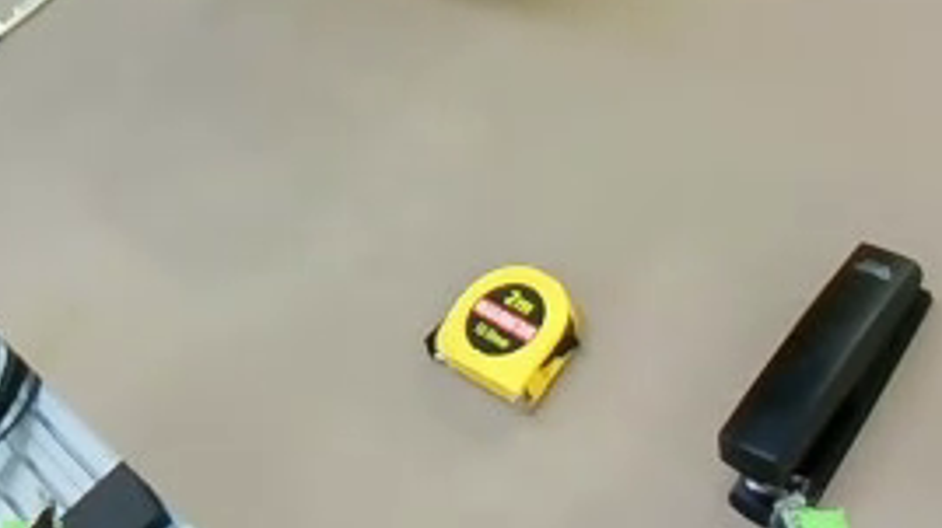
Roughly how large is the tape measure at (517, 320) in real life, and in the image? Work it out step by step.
True span ≈ 5.9 cm
Edges: (475, 382), (549, 276)
Span in pixels = √((549 - 475)² + (382 - 276)²) = 129 px
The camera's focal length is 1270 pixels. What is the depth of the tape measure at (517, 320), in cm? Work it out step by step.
Distance = focal length · true span / span in pixels = 1270 · 5.9 / 129 = 58.1 cm
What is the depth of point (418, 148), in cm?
69.7
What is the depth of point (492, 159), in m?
0.668
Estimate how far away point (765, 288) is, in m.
0.546
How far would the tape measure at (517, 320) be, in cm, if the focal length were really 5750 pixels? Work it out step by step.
Distance = focal length · true span / span in pixels = 5750 · 5.9 / 129 = 263.0 cm
